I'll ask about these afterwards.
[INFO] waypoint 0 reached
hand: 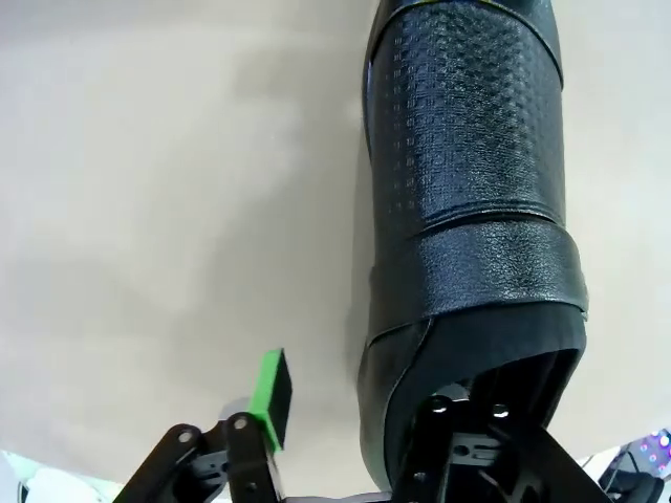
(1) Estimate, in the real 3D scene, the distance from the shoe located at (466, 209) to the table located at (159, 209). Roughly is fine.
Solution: approximately 0.13 m
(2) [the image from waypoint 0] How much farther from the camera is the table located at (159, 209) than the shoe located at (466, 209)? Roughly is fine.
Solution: approximately 0.06 m
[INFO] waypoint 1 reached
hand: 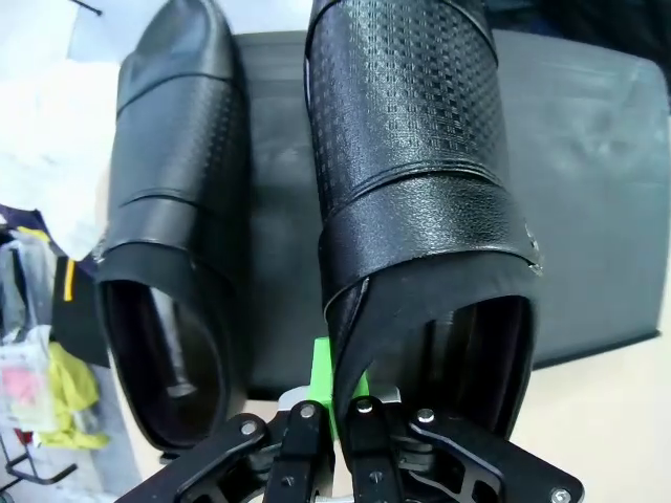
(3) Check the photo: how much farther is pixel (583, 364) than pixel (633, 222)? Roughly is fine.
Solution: approximately 0.08 m
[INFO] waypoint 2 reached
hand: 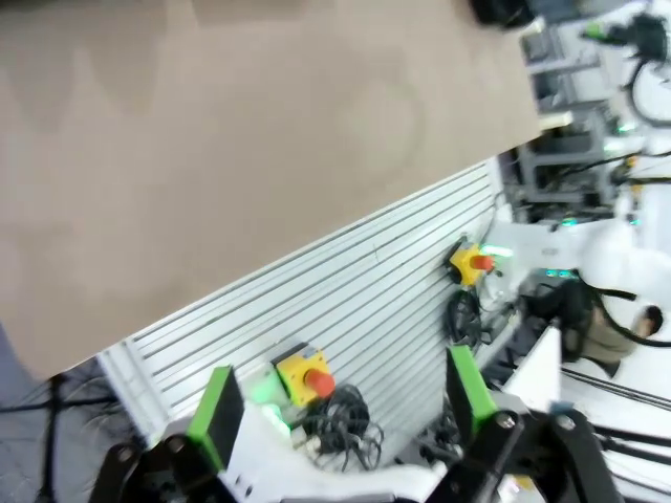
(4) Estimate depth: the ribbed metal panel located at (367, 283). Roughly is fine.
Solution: approximately 0.75 m
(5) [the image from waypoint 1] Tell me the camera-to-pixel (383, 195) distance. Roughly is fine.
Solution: approximately 0.10 m
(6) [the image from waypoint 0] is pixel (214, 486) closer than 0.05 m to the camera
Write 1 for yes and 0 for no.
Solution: 0
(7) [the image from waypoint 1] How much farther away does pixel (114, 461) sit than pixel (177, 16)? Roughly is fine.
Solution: approximately 1.04 m
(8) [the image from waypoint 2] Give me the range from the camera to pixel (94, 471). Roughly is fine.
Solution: approximately 1.09 m
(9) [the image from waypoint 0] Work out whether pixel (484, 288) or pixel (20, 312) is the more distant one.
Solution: pixel (20, 312)
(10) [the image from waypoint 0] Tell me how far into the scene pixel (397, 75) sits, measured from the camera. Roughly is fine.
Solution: approximately 0.11 m
